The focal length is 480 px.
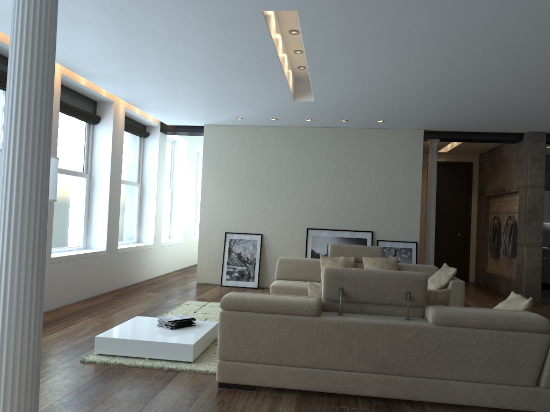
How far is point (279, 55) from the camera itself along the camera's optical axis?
16.6 feet

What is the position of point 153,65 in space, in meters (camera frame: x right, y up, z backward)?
(-1.40, 1.62, -5.50)

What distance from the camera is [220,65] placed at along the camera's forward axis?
17.7ft

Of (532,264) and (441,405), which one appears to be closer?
(441,405)

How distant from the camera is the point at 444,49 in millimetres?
4556

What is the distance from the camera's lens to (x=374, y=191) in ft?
28.1

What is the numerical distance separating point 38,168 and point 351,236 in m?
7.15

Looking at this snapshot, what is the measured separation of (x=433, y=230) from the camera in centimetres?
881

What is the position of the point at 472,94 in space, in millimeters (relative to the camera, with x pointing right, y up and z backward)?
(2533, 1426, -6096)

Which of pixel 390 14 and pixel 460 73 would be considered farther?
pixel 460 73

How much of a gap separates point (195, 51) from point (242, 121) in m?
3.59

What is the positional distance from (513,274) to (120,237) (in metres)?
7.35

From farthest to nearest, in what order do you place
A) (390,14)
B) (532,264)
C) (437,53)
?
(532,264) → (437,53) → (390,14)

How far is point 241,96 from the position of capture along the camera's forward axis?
672 cm

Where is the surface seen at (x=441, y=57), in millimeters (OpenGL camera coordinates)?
(1674, 1496, -4780)

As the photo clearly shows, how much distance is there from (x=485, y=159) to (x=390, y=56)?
269 inches

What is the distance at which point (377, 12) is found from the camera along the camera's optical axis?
3.83 m

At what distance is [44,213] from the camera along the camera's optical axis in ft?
6.01

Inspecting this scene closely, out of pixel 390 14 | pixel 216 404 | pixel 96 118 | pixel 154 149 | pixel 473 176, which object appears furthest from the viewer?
pixel 473 176

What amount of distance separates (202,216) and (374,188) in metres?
3.22

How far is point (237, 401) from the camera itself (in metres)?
3.37

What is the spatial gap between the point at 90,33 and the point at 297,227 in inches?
201

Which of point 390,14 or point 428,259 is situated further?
point 428,259
